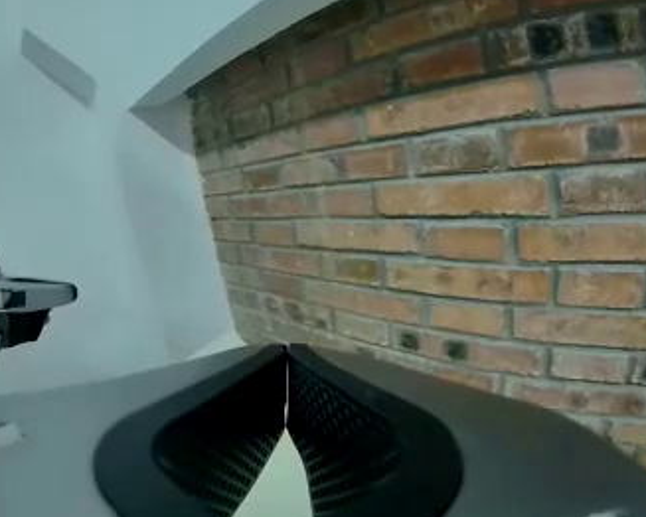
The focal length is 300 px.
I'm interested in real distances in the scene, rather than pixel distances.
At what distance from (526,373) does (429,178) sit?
318 mm

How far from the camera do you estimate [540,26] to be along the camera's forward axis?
23.2cm

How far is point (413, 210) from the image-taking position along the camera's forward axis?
0.413 m

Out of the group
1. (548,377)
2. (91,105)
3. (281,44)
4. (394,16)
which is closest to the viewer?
(394,16)

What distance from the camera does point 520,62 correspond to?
0.262 metres

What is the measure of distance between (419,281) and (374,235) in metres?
0.098

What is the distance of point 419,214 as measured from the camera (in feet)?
1.347

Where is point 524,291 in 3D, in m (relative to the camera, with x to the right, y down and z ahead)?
(0.263, 0.050, 0.361)

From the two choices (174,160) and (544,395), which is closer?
(544,395)

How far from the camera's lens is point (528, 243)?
1.112 feet

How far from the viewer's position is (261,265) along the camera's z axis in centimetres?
66.1

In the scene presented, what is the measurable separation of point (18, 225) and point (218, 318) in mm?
559

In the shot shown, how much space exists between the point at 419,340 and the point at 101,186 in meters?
0.729

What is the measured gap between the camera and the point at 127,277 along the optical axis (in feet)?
2.061

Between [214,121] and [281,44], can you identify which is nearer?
[281,44]

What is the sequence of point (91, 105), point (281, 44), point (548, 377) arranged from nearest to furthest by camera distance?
1. point (548, 377)
2. point (281, 44)
3. point (91, 105)

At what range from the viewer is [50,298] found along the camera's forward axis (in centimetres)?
26.8

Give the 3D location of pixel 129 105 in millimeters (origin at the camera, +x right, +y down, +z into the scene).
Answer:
(-433, -331, 522)

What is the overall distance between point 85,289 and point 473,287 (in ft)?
2.612

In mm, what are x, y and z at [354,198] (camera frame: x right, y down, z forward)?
(51, -94, 462)

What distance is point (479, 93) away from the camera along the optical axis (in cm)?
30.4

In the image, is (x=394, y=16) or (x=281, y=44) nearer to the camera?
(x=394, y=16)

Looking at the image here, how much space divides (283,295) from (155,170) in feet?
1.394
